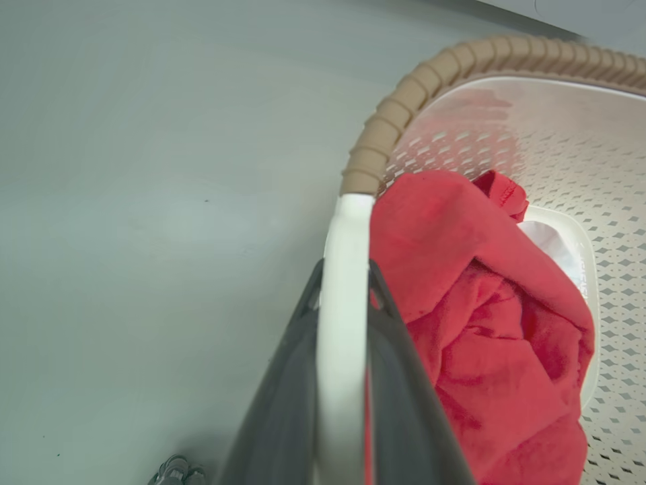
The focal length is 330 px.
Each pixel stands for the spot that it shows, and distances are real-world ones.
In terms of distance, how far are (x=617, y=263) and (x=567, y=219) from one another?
53 millimetres

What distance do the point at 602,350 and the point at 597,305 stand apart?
4.0 cm

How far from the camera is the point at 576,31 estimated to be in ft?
1.39

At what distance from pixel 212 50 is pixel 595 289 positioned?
435 mm

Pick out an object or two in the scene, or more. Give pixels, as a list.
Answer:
- crumpled red garment [484,324]
- laundry basket [517,56]

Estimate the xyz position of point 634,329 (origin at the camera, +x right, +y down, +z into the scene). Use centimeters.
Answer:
(25.6, 7.1, 24.2)

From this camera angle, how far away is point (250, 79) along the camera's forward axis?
0.35 m

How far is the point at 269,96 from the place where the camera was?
13.52 inches

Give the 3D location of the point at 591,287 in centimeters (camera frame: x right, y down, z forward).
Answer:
(23.8, 3.9, 26.9)

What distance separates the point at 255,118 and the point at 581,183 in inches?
11.53

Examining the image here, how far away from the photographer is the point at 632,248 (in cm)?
24.1

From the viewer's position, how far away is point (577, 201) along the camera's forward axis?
9.73 inches

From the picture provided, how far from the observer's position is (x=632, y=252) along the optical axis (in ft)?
0.79

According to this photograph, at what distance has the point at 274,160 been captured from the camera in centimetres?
33.9

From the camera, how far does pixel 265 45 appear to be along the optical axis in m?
0.35
